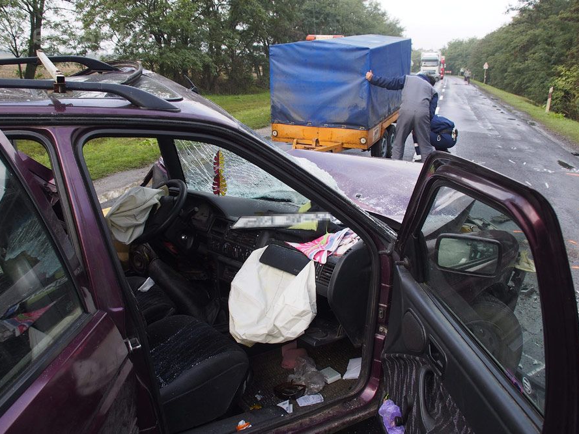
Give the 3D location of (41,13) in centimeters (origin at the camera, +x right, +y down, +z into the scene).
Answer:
(-771, -631, 1308)

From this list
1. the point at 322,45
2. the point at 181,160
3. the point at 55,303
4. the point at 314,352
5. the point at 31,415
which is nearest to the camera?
the point at 31,415

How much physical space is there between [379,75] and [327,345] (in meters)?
7.70

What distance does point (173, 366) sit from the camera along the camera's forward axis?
2.12m

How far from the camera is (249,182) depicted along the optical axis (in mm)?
3565

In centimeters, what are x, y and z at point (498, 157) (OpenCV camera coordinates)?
(504, -145, 1022)

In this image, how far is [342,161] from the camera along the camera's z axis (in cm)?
393

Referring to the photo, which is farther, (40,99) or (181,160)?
(181,160)

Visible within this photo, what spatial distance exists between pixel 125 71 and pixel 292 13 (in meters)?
31.8

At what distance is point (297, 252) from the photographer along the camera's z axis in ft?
7.52

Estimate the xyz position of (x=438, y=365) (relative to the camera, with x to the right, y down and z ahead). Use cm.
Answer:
(56, 56, 159)

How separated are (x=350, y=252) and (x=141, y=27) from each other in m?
19.6

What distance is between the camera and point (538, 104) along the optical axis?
91.9 ft

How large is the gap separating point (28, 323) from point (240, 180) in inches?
98.1

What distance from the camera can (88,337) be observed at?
126 cm

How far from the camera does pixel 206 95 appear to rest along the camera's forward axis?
76.8 feet

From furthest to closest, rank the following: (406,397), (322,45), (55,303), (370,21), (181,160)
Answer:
(370,21), (322,45), (181,160), (406,397), (55,303)

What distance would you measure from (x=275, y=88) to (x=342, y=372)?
26.5ft

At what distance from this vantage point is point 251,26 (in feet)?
89.1

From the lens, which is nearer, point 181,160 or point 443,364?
point 443,364

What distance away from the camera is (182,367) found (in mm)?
2108

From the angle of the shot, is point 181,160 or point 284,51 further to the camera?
point 284,51

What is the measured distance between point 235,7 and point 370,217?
25.8 meters
